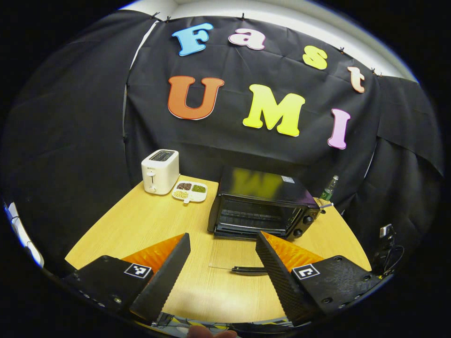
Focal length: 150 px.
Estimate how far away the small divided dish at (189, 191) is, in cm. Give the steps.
Actual span ≈ 14.5 cm
Edges: (173, 190), (206, 195)
Apparent span = √((206 - 173)² + (195 - 190)²) = 33 px
Distance from the camera = focal length · actual span / apparent span = 150 · 14.5 / 33 = 65.9 cm
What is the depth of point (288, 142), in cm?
79.0
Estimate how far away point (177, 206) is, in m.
0.546
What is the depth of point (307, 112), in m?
0.725
